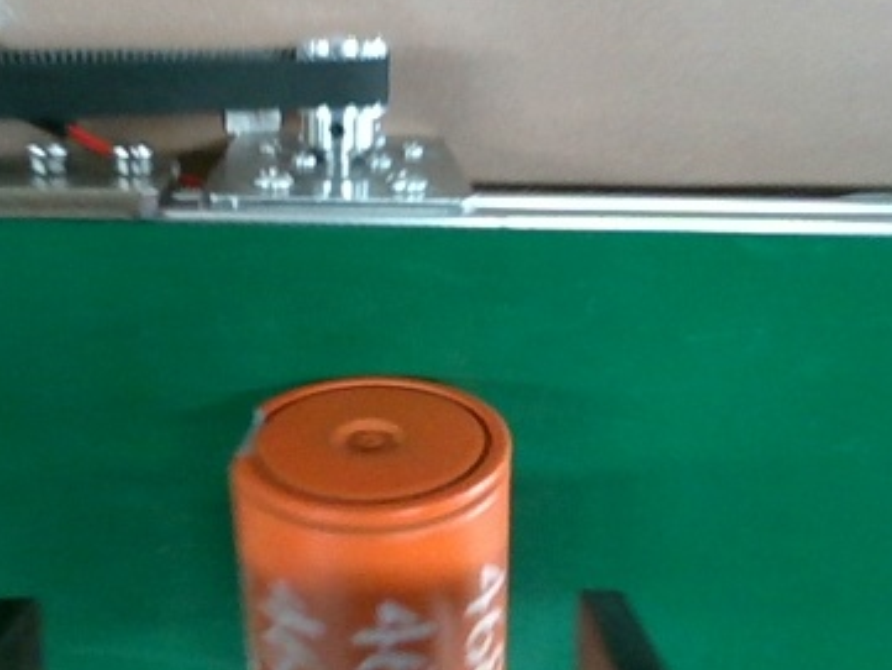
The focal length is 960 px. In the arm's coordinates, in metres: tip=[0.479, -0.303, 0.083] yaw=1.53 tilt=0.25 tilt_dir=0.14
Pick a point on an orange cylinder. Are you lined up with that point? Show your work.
Orange cylinder: at (369, 480)
Where the gripper would land: (313, 620)
Error right in the picture: about 0.011 m
Error up in the picture: about 0.033 m
Picture right, in the arm's axes = (cos(yaw), sin(yaw)) = (cos(1.53), sin(1.53)) = (0.041, 0.999)
Picture up, in the arm's axes = (-sin(yaw), cos(yaw)) = (-0.999, 0.041)
Move = error right * picture right + error up * picture up = 0.011 * (0.041, 0.999) + 0.033 * (-0.999, 0.041) = (-0.033, 0.012) m
Goal = tip + move = (0.479, -0.303) + (-0.033, 0.012) = (0.446, -0.291) m
Length of the move = sqrt((-0.033)^2 + 0.012^2) = 0.035 m
Lined up (within 0.02 m)? 0.035 >= 0.02, so no
